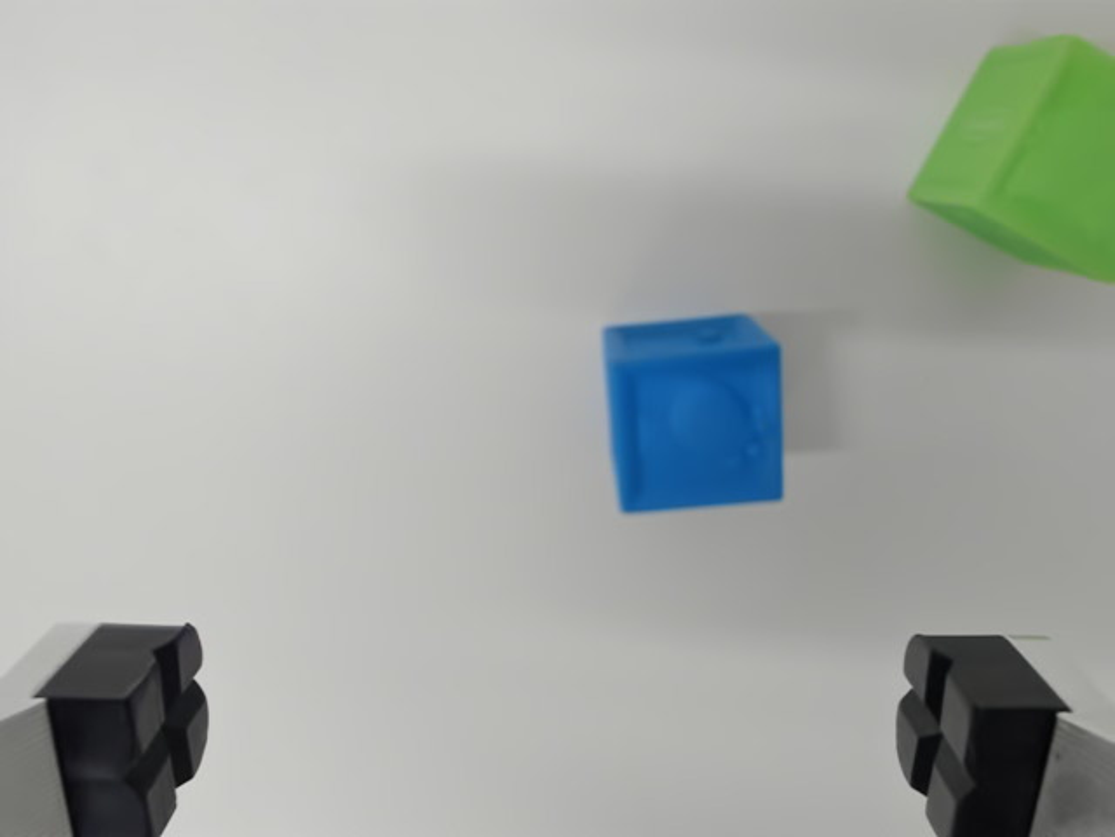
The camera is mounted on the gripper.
(1) With the camera held level facing south, which way from centre lies the green cube at pixel x=1020, y=166, east or west?
Solution: west
(2) If the items were numbered upward starting from the bottom of the picture, which of the green cube at pixel x=1020, y=166 or the blue cube at pixel x=694, y=384 gets the larger number?
Solution: the green cube
